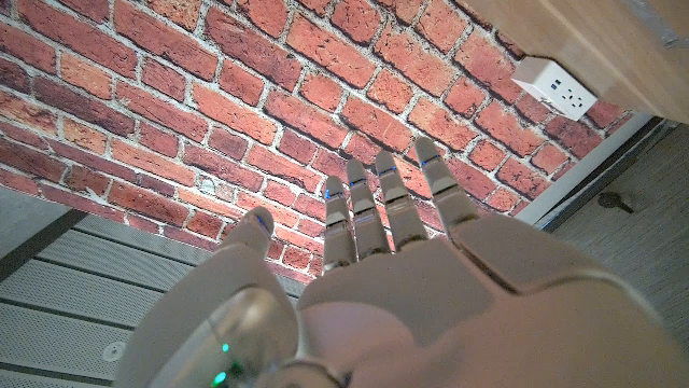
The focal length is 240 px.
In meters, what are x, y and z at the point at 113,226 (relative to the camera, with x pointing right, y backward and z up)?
(-1.317, -1.402, -0.142)

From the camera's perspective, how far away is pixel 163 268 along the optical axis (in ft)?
4.510

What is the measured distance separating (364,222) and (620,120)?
2.584ft

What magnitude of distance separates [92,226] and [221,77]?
146.7cm

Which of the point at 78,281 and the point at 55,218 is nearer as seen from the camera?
the point at 78,281

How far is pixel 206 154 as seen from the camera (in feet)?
1.904

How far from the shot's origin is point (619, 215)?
1.218 m

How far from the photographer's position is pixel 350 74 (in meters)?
0.499

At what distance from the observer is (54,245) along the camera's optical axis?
1.188 meters

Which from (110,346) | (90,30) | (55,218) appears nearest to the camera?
(90,30)

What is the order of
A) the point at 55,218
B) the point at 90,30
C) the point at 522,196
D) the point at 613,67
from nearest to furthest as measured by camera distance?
the point at 613,67, the point at 90,30, the point at 522,196, the point at 55,218

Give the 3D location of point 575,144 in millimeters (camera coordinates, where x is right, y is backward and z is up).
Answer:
(590, -598, 127)

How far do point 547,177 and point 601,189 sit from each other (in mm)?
1088

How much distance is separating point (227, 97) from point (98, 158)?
36.9cm

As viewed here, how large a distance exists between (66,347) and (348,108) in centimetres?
139.7

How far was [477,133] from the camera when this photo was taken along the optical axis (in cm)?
57.6

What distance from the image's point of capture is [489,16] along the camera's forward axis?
0.429 meters

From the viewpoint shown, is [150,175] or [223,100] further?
[150,175]

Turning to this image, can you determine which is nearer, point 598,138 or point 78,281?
point 598,138

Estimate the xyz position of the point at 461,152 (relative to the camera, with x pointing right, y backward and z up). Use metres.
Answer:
(0.305, -0.599, 0.110)

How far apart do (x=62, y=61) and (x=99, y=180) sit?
25.8 centimetres

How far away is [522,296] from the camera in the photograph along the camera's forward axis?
0.168ft

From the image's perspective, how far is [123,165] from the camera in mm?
594
